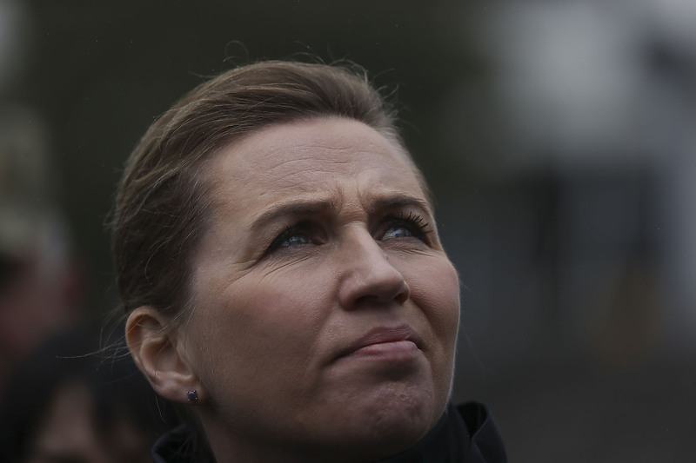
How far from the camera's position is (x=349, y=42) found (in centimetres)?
991

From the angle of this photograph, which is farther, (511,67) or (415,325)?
(511,67)

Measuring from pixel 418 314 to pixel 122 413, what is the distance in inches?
89.9

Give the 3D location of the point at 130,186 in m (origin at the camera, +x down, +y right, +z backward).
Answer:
(-0.16, -0.75, -5.68)

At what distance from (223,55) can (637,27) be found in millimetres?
6158

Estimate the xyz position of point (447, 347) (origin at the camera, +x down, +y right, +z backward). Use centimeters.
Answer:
(34, 29, -483)

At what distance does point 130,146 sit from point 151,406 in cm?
178

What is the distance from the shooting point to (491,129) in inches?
550

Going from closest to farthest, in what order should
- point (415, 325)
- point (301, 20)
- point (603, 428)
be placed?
point (415, 325)
point (301, 20)
point (603, 428)

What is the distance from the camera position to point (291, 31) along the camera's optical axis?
32.9ft

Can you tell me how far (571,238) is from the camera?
1242 centimetres

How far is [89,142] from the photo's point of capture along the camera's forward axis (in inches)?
319

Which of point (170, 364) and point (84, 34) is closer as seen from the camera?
point (170, 364)

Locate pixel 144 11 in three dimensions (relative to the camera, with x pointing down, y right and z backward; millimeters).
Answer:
(-1302, -1202, -9797)

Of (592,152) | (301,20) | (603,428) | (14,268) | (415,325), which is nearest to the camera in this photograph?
(415,325)

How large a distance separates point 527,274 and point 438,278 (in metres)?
11.1

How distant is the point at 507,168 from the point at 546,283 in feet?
5.97

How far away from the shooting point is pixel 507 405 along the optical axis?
1454 centimetres

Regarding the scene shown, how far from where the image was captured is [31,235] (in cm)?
844

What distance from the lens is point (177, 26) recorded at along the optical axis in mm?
9305

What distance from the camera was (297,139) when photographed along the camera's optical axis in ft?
16.7

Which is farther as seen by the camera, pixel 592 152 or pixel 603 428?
pixel 592 152

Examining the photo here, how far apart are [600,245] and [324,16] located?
15.2 feet
